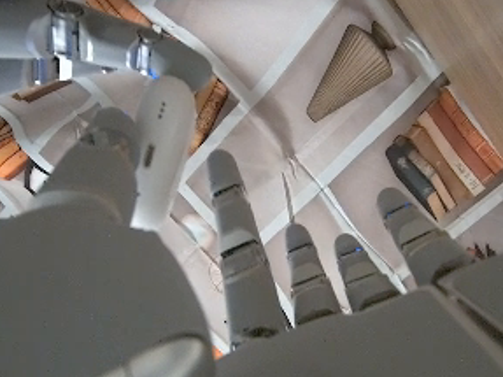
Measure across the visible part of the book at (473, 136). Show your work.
Actual size ≈ 12.0 cm
Edges: (440, 93), (500, 171)
Apparent size = √((500 − 440)² + (171 − 93)²) = 98 px
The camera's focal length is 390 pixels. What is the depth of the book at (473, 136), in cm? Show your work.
Depth = focal length × actual size / apparent size = 390 × 12.0 / 98 = 47.8 cm
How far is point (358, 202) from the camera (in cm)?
54.4
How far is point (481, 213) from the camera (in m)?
0.517
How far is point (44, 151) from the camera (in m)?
0.623
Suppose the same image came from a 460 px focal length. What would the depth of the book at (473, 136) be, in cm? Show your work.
Depth = focal length × actual size / apparent size = 460 × 12.0 / 98 = 56.3 cm
